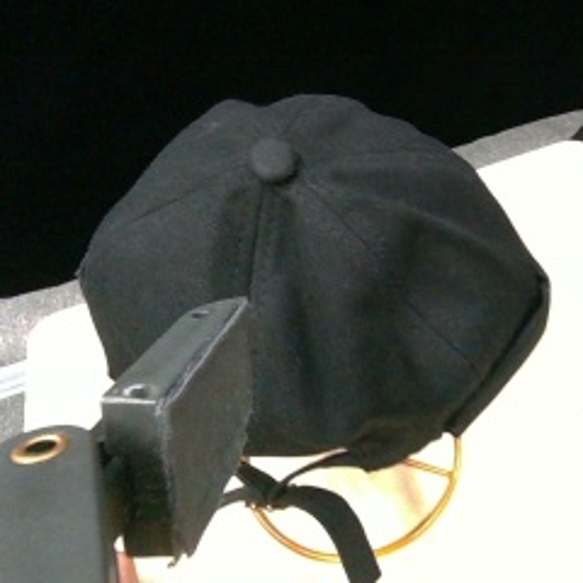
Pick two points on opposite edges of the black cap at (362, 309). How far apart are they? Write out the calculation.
True size ~ 16.4 cm
Opposite edges: (141, 180), (500, 389)
Size in pixels = sqrt((500 - 141)**2 + (389 - 180)**2) = 415 px
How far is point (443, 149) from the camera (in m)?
0.211
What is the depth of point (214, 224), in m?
0.178
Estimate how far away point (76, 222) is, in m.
1.096
